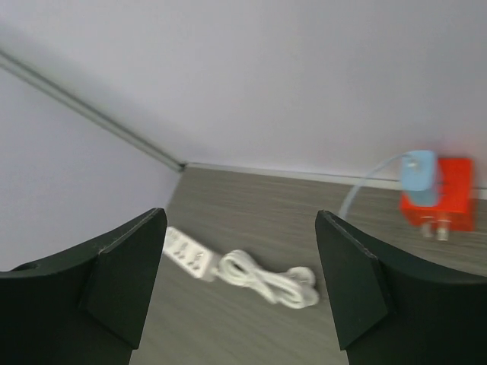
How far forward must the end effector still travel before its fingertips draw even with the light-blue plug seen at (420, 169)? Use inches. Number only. 4.0
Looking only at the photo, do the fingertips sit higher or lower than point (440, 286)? higher
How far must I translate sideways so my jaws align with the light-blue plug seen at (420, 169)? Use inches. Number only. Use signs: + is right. 6.5
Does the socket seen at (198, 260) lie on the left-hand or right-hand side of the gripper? left
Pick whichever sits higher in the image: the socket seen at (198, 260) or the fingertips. the fingertips
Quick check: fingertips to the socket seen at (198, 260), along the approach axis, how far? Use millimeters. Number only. 141
